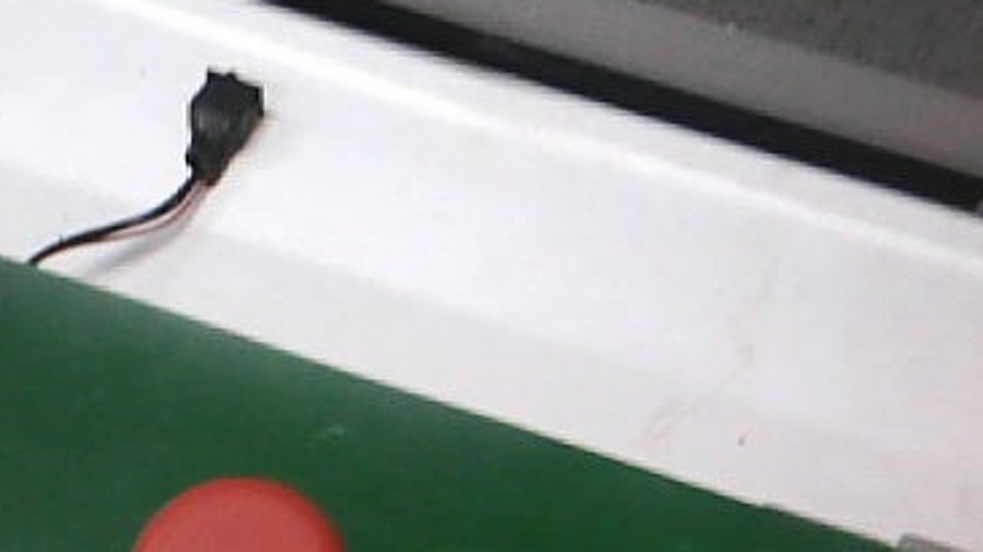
Please tell me the depth of the black connector at (230, 106) as seen from the camera. Report lengths in inches. Round it.
Answer:
Approximately 17 inches.
How about the black connector at (230, 106), does it exceed 0.33 inches across?
Answer:
Yes.
